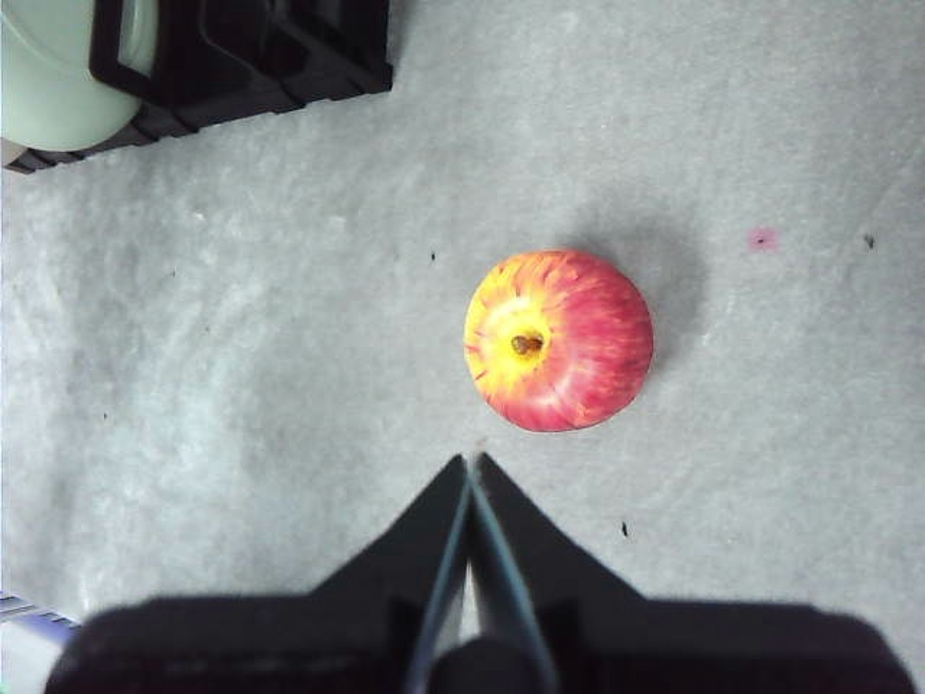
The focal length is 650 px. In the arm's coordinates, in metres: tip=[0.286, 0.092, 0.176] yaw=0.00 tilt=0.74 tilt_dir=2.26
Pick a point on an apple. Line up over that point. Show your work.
Apple: pixel (557, 340)
Spot straight below the gripper: (668, 467)
Gap right in the picture ≈ -0.022 m
Gap up in the picture ≈ 0.045 m
Picture right, in the arm's axes = (cos(yaw), sin(yaw)) = (cos(0.00), sin(0.00)) = (1.000, 0.000)
Picture up, in the arm's axes = (-sin(yaw), cos(yaw)) = (0.000, 1.000)
Move = gap right × picture right + gap up × picture up = -0.022 × (1.000, 0.000) + 0.045 × (0.000, 1.000) = (-0.022, 0.045) m
Target = tip + move = (0.286, 0.092) + (-0.022, 0.045) = (0.264, 0.137) m
Distance to move = √((-0.022)² + 0.045²) = 0.050 m
Lined up before moving (within 0.02 m)? 0.050 ≥ 0.02, so no
